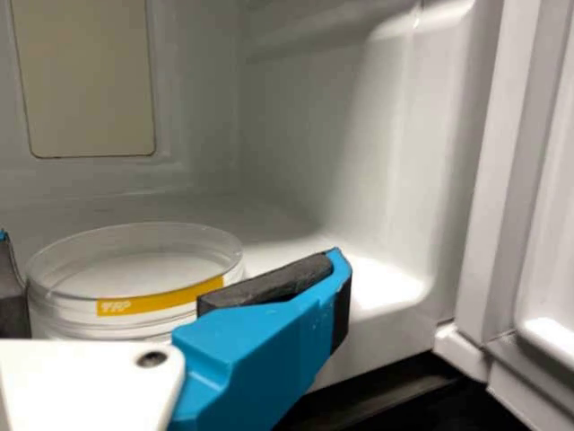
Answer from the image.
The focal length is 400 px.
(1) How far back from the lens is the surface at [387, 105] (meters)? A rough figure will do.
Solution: 0.21 meters.
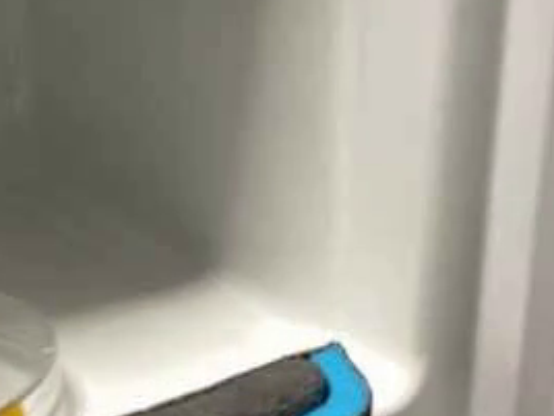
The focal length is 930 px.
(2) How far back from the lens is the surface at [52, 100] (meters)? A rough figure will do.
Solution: 0.42 meters.
